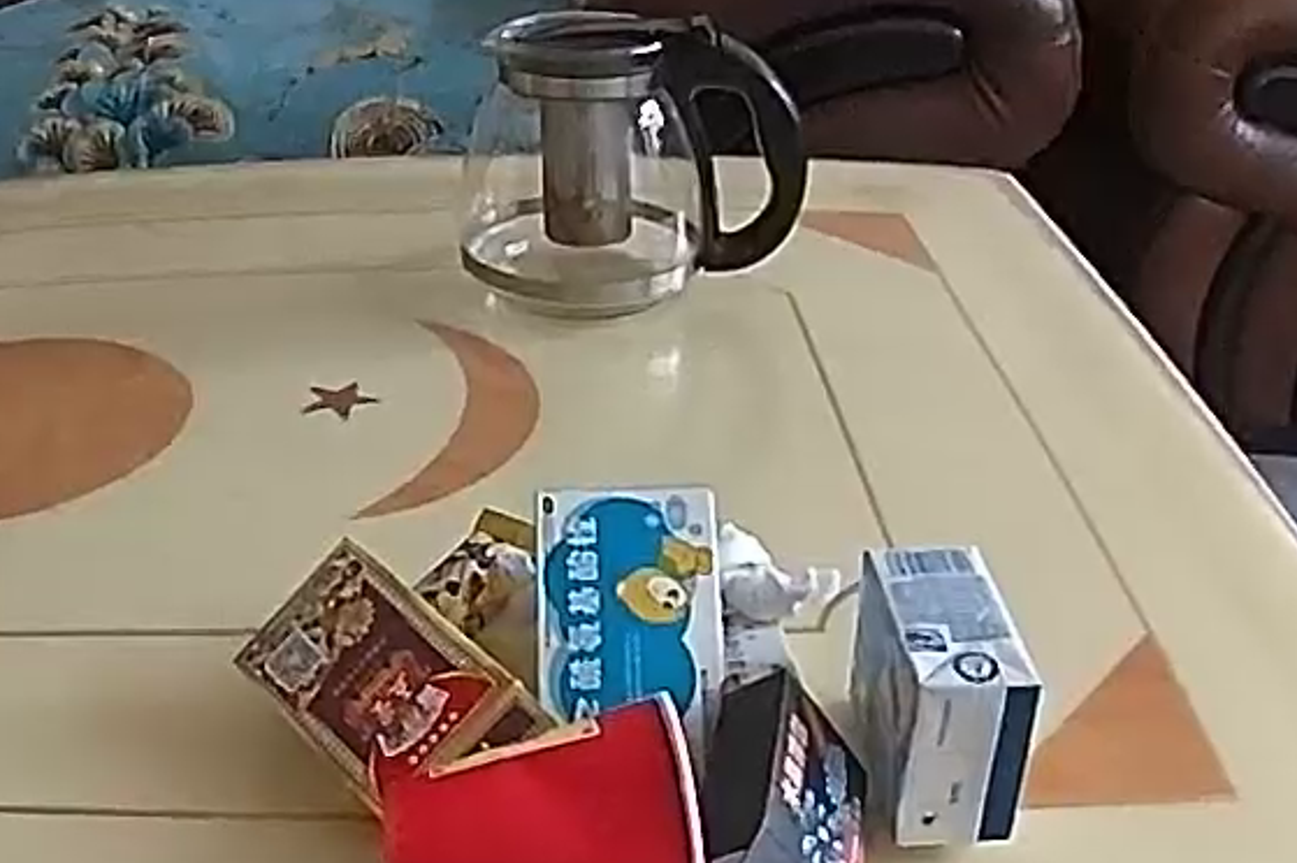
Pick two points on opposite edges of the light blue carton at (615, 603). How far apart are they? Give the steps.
Physical size: about 6.0 cm
Endpoints: (536, 605), (719, 601)
Apparent size = sqrt((719 - 536)^2 + (605 - 601)^2) = 183 px
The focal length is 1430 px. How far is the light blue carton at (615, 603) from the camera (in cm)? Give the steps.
Depth = focal length * physical size / apparent size = 1430 * 6.0 / 183 = 46.9 cm
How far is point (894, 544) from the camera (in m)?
0.581
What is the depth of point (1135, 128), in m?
1.319
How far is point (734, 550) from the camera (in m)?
0.495
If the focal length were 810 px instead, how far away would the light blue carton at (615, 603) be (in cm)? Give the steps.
Depth = focal length * physical size / apparent size = 810 * 6.0 / 183 = 26.6 cm
